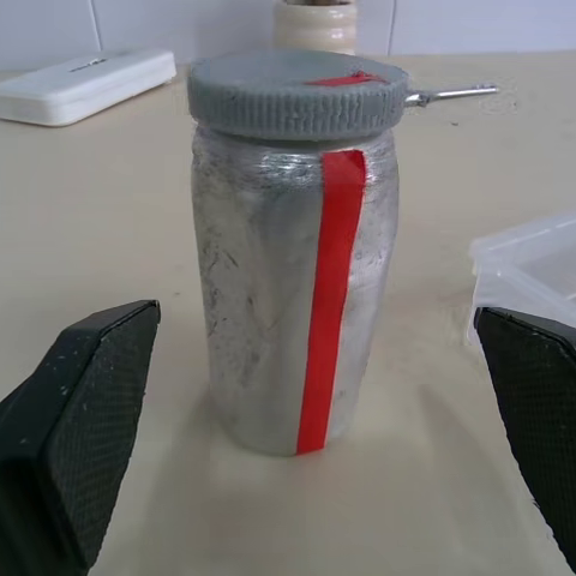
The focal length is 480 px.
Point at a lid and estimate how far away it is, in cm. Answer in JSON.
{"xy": [297, 94], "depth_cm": 8.8}
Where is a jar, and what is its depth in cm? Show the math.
Position in the image: (294, 289)
Opposite edges: (198, 252), (391, 252)
Size in the image = 391 - 198 = 193 px
Actual size ≈ 4.8 cm
Distance = focal length * actual size / size in the image = 480 * 4.8 / 193 = 11.9 cm
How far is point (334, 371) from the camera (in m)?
0.127
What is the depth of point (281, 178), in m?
0.096
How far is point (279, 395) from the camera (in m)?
0.130
